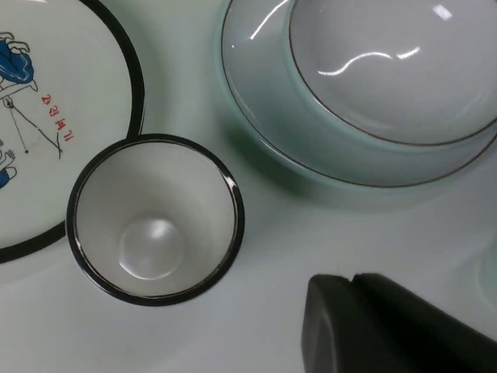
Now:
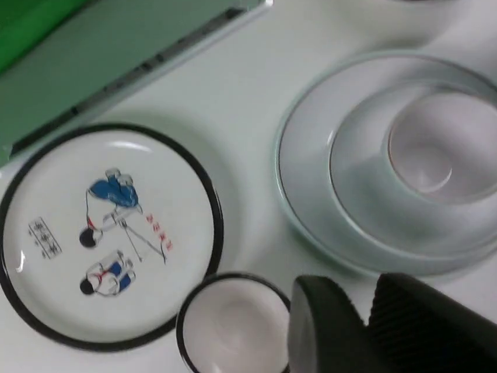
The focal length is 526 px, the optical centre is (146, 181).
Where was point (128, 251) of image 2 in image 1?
[11, 139]
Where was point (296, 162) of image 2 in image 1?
[244, 45]
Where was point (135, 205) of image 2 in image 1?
[29, 80]
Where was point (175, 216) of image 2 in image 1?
[82, 100]
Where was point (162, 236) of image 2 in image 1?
[60, 124]
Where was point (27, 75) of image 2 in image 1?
out of view
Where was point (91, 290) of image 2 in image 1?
out of view
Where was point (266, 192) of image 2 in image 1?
[202, 85]
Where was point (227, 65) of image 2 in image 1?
out of view
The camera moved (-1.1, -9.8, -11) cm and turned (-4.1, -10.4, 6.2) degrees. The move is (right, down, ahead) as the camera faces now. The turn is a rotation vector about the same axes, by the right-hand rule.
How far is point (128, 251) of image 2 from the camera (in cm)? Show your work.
In image 1: (11, 139)
Lens distortion: small
Without the rotation = (11, 139) rotated by (4.1, 10.4, -6.2) degrees = (103, 112)
Disparity in y = 112 - 251 = -139 px
Pixels from centre = 112 - 181 = -69 px
Depth = (focal length * move down - pixels from centre * move ahead) / disparity = (526 * (-9.8) - (-69) * (-11)) / (-139) = (-5154.8 - 759) / (-139) = -5913.8 / (-139) = 42.5 cm
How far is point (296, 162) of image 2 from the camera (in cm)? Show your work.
In image 1: (244, 45)
Lens distortion: small
Without the rotation = (244, 45) rotated by (4.1, 10.4, -6.2) degrees = (332, -20)
Disparity in y = -20 - 162 = -182 px
Pixels from centre = -20 - 181 = -201 px
Depth = (focal length * move down - pixels from centre * move ahead) / disparity = (526 * (-9.8) - (-201) * (-11)) / (-182) = (-5154.8 - 2211) / (-182) = -7365.8 / (-182) = 40.5 cm
